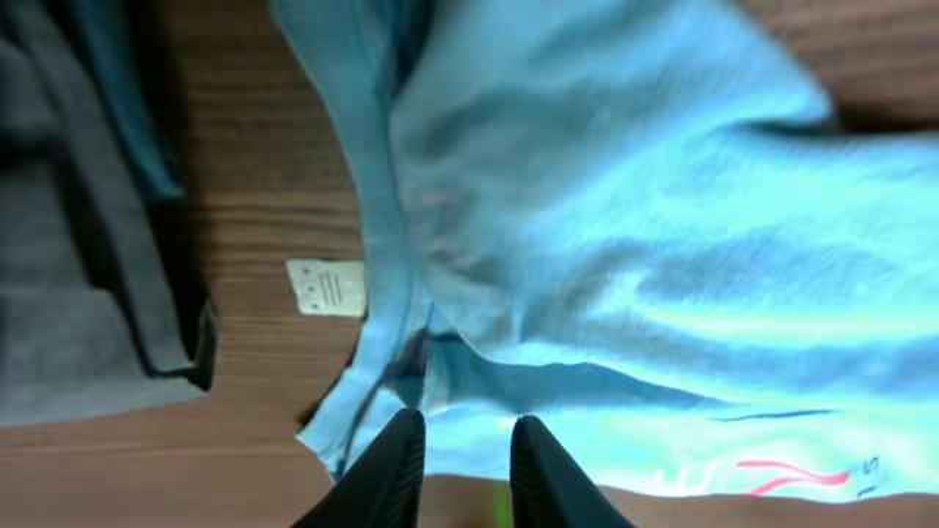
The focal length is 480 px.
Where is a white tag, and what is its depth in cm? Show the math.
Location: (327, 280)
Endpoints: (294, 288), (364, 288)
Span in the image = 364 − 294 = 70 px
True span ≈ 2.3 cm
Distance = focal length × true span / span in the image = 480 × 2.3 / 70 = 15.8 cm
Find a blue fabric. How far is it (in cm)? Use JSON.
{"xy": [653, 255], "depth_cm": 12.4}
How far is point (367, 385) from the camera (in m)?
0.195
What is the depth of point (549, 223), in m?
0.121
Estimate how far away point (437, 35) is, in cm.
9.8
